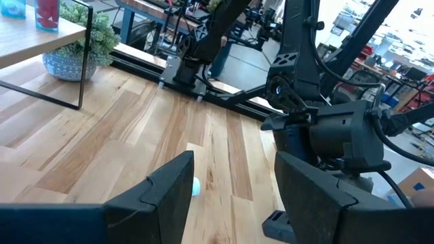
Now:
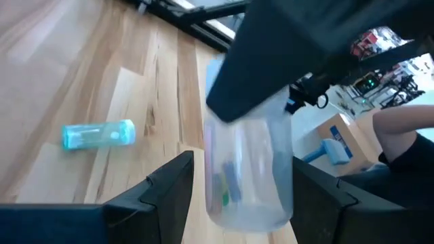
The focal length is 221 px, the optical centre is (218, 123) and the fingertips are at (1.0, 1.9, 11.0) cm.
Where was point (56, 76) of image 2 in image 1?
[150, 152]
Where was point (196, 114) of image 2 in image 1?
[244, 172]
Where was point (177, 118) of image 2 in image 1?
[229, 176]
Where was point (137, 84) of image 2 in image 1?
[198, 153]
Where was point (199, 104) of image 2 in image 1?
[246, 164]
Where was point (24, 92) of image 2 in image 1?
[134, 164]
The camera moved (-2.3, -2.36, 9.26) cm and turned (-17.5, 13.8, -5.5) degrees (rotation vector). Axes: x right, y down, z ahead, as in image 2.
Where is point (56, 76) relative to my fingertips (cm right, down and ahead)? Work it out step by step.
Match in image 1: (150, 152)
Lens distortion: small
Corrected for the turn = (150, 152) rotated by (17.5, -13.8, 5.5) degrees = (85, 73)
Shift in x = 85 - 56 = 29 px
Pixels from centre = 85 - 218 = -133 px
Depth = (focal length * move right - pixels from centre * move ahead) / shift = (221 * (-2.3) - (-133) * 9.26) / 29 = (-508.3 - (-1231.58)) / 29 = 723.28 / 29 = 24.9 cm
Right of the camera: about -18.5 cm
Down from the camera: about -5.4 cm
From the fingertips = (right, down, depth) - fingertips = (-18.5, -5.4, 24.9) - (1.0, 1.9, 11.0) = (-19.5, -7.3, 13.9) cm
Between the fingers? no
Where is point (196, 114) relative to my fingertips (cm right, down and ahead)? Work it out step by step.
Match in image 1: (244, 172)
Lens distortion: small, but there's too little parallax to triangulate reliably
Depth: about 35.0 cm
Right of the camera = (x - centre x) * depth / focal length = (196 - 218) * 35.0 / 221 = -3.5 cm
Down from the camera = (y - centre y) * depth / focal length = (114 - 123) * 35.0 / 221 = -1.4 cm
From the fingertips = (right, down, depth) - fingertips = (-3.5, -1.4, 35.0) - (1.0, 1.9, 11.0) = (-4.5, -3.3, 24.0) cm
Between the fingers? no
